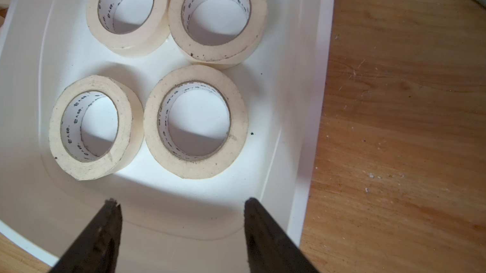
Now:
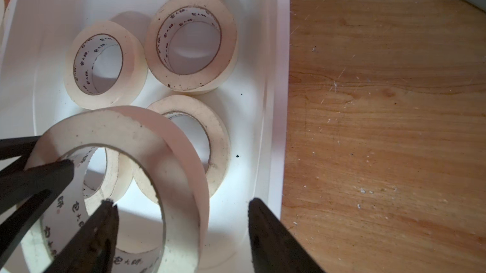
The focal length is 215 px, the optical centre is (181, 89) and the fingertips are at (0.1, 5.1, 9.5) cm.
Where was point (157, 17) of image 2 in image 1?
out of view
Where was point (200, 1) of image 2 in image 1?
out of view
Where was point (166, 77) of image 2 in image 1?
[189, 45]
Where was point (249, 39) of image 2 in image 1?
[275, 20]
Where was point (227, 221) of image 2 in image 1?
[236, 196]
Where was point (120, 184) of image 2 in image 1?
[130, 149]
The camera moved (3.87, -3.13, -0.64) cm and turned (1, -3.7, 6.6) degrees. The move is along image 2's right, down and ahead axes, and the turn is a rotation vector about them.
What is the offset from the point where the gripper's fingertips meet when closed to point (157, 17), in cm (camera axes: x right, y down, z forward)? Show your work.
Same point in image 1: out of view, so can't triangulate
Estimated depth ~ 27.8 cm
Right of the camera ~ -3.0 cm
Down from the camera ~ -8.6 cm
From the fingertips = (right, down, depth) - fingertips = (-3.0, -8.6, 27.8) - (0.1, 5.1, 9.5) = (-3.1, -13.7, 18.3) cm
Between the fingers? no
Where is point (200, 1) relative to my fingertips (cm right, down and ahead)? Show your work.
Same point in image 1: out of view, so can't triangulate
Estimated depth ~ 26.2 cm
Right of the camera ~ 2.4 cm
Down from the camera ~ -10.0 cm
From the fingertips = (right, down, depth) - fingertips = (2.4, -10.0, 26.2) - (0.1, 5.1, 9.5) = (2.3, -15.1, 16.7) cm
Between the fingers? no
